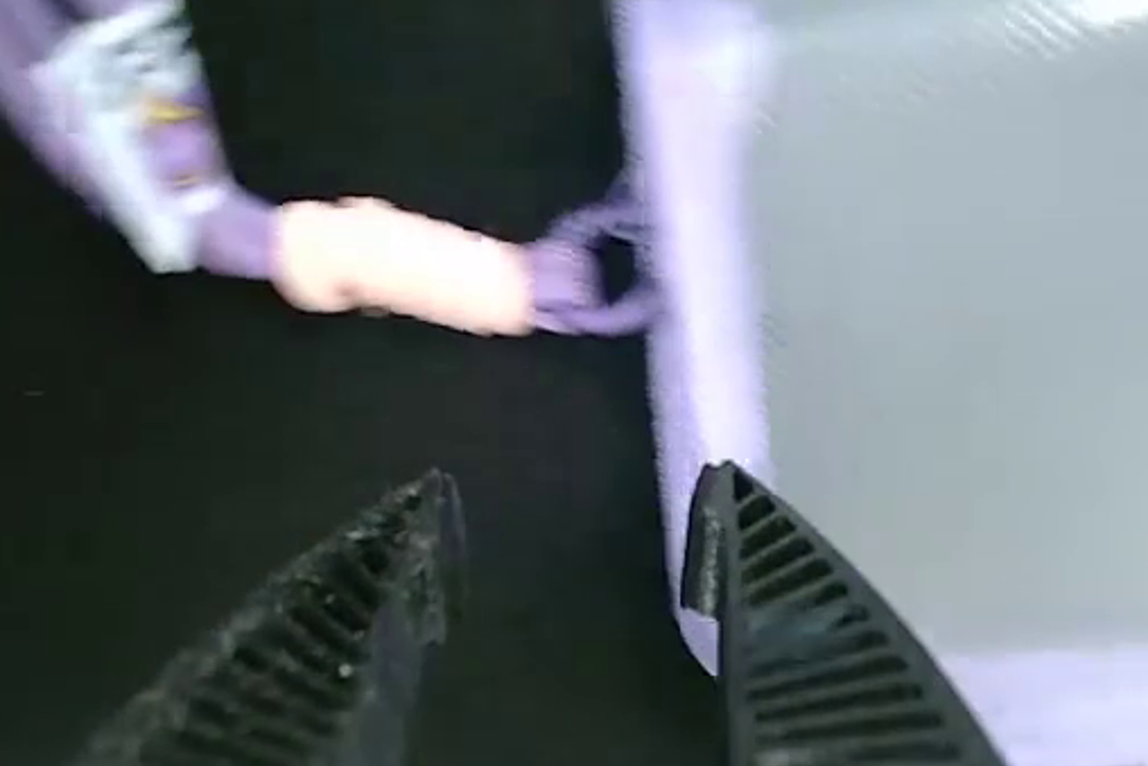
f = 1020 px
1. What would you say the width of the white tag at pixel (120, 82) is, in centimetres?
2.1 centimetres
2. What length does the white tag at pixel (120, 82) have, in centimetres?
3.6 centimetres
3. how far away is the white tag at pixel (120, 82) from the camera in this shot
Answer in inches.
6.2 inches
